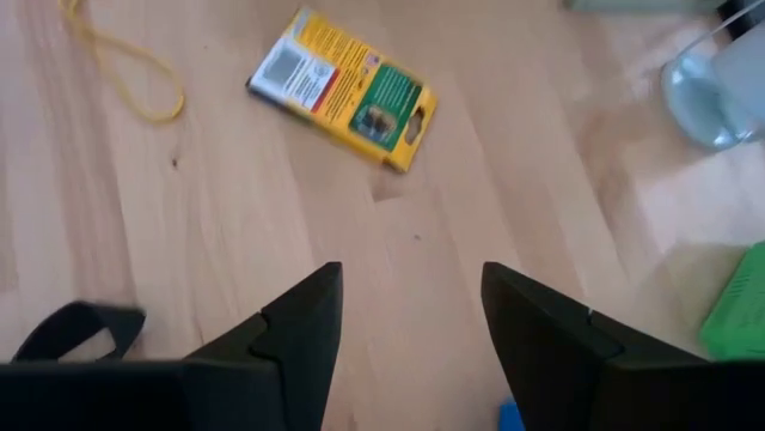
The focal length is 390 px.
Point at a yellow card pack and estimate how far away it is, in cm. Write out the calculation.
Position in the image: (325, 76)
Edges: (274, 46), (423, 129)
Size in the image = √((423 − 274)² + (129 − 46)²) = 171 px
True size ≈ 11.2 cm
Depth = focal length × true size / size in the image = 390 × 11.2 / 171 = 25.5 cm
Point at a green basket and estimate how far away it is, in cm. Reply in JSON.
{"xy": [732, 335], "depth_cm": 28.4}
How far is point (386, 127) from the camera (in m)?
0.259
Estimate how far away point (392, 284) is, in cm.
24.2
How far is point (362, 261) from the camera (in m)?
0.240
